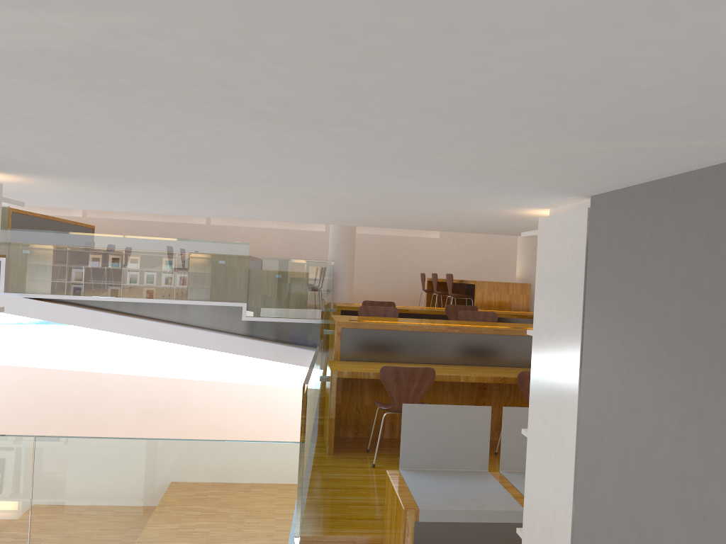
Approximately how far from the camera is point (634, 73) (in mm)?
697

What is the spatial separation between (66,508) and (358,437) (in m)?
2.52

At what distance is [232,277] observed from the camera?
796 centimetres

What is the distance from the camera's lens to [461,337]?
515cm

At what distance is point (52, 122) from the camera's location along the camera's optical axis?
1109 mm

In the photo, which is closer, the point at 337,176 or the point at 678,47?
the point at 678,47

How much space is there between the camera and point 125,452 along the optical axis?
2909mm

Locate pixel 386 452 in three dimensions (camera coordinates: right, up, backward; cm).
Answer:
(17, -133, -465)

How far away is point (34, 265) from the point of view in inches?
296

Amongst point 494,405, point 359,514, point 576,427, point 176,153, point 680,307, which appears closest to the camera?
point 680,307

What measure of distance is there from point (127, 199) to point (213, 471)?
134 cm

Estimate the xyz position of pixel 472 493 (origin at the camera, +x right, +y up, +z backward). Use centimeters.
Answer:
(50, -100, -285)

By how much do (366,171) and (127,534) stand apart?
7.62 feet

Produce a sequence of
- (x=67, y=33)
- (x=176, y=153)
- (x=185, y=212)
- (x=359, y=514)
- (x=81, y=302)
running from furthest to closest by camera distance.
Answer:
(x=81, y=302) → (x=359, y=514) → (x=185, y=212) → (x=176, y=153) → (x=67, y=33)

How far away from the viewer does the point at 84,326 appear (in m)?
7.59

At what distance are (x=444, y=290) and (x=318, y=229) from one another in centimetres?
266

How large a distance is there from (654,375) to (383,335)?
12.4 ft

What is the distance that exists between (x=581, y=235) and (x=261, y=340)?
6753mm

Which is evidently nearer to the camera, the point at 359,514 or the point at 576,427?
the point at 576,427

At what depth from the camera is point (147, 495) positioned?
2919 millimetres

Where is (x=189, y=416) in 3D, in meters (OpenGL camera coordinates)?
(-3.19, -2.67, -11.58)

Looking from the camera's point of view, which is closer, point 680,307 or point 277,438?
point 680,307

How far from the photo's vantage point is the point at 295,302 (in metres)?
8.09
